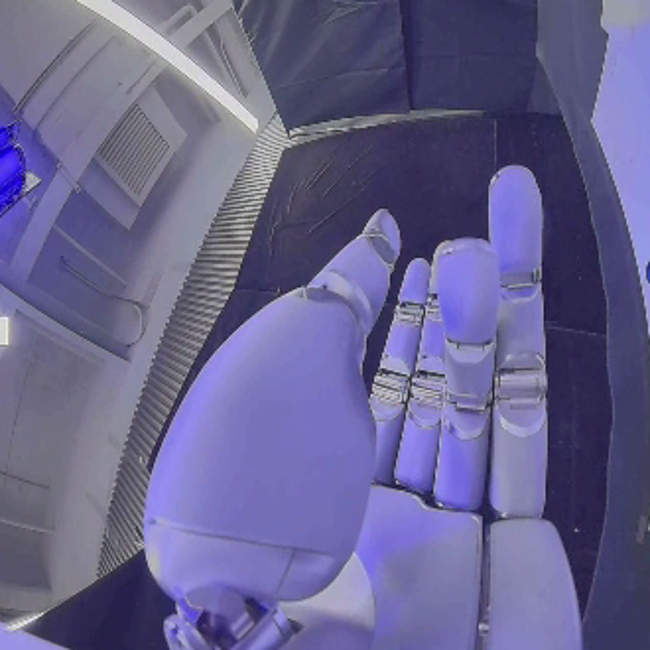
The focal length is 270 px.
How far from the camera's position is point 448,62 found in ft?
2.974

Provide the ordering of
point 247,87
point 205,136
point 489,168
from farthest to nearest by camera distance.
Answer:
point 247,87 → point 205,136 → point 489,168

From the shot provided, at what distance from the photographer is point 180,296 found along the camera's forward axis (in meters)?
1.278

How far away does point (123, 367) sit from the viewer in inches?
49.17

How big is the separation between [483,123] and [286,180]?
38.45 inches

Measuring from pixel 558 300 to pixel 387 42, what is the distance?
3.517 ft

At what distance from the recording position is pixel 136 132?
1.281 m

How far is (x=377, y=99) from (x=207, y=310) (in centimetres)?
113.9

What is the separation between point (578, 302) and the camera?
591mm

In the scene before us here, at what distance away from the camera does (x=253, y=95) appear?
7.359 feet

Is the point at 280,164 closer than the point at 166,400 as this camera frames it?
No

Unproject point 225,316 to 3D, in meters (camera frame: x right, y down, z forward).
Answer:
(-0.411, -0.030, 1.060)

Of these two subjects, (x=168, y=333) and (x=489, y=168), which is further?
(x=168, y=333)

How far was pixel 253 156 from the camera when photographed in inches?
59.89

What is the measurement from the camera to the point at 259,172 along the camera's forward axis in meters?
1.402

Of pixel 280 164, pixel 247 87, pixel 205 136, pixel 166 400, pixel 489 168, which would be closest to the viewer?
pixel 489 168

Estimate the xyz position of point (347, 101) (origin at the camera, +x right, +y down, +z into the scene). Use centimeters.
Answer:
(10.4, -90.7, 116.8)

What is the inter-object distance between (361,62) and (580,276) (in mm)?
1142

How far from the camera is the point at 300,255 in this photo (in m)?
1.018

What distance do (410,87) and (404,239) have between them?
72.9cm

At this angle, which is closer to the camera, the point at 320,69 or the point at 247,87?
the point at 320,69

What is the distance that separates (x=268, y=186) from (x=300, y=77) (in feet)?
1.576

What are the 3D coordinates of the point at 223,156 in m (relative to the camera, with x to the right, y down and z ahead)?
(-0.754, -0.989, 1.742)
